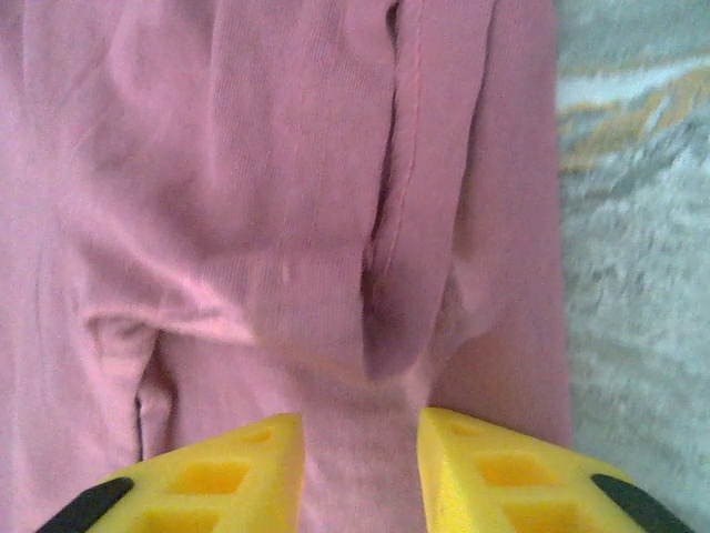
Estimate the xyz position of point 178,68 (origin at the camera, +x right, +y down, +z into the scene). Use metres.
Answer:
(-0.051, -0.057, 0.124)

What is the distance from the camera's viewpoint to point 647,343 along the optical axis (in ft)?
0.26

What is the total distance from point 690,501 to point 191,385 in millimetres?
124

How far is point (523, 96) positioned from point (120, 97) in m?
0.12

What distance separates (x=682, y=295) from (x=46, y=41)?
0.636 feet

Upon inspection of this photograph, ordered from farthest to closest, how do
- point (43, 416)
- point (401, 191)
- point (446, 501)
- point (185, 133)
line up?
point (43, 416) → point (185, 133) → point (401, 191) → point (446, 501)

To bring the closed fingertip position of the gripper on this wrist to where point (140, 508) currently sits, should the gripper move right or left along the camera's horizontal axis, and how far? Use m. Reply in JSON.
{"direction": "left", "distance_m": 0.030}

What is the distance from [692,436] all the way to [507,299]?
40mm

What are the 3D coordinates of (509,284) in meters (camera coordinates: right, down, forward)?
(0.032, 0.004, 0.090)

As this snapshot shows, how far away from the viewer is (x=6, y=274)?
0.516 ft

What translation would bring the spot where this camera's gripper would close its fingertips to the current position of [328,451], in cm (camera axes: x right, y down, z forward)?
(-0.8, 1.1, 1.6)

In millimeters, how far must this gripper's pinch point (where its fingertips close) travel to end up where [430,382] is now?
19

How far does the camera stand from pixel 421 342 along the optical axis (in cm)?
9.3

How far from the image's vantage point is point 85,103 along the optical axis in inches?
5.47

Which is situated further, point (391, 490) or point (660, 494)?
point (391, 490)

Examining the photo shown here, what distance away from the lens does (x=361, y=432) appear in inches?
4.17

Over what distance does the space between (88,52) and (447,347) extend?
143mm

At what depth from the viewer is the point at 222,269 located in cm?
11.0

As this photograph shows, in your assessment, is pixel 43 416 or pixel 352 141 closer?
pixel 352 141

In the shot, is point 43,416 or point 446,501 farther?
point 43,416

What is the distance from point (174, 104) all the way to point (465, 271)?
9.6 cm

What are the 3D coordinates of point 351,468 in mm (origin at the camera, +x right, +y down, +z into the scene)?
(-1, 50, 107)

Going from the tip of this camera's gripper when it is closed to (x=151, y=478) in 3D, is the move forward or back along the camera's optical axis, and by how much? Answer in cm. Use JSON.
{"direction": "back", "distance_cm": 2.8}

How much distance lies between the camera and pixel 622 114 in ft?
0.26

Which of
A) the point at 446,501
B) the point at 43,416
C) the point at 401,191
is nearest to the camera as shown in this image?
the point at 446,501

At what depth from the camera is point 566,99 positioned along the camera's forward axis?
0.08 m

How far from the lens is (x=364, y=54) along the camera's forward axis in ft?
0.32
